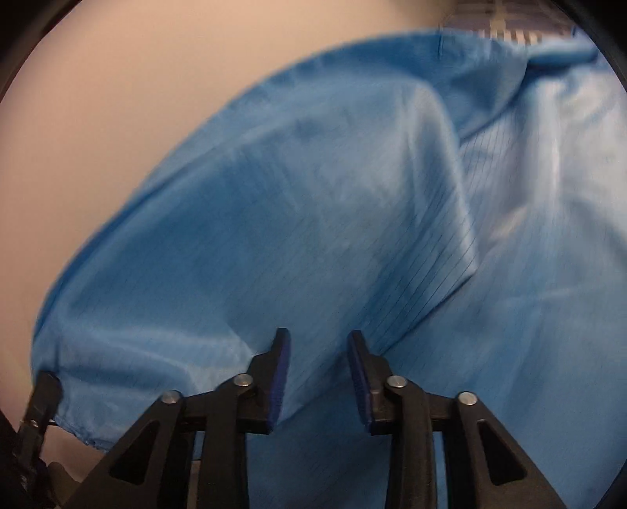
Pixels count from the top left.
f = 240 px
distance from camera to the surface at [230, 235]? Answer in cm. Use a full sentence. The estimated depth of the surface at [230, 235] from the camera is 14.2 cm.
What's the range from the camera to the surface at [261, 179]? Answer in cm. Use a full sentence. In camera coordinates, the surface at [261, 179] has a depth of 14.1 cm.
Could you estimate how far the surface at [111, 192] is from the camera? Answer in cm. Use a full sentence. Relative to the camera, the surface at [111, 192] sits at a depth of 14.9 cm.
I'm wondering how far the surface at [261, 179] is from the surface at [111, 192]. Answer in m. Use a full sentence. The distance separating the surface at [111, 192] and the surface at [261, 179] is roughly 0.144 m.
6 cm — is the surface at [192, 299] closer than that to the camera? Nope.
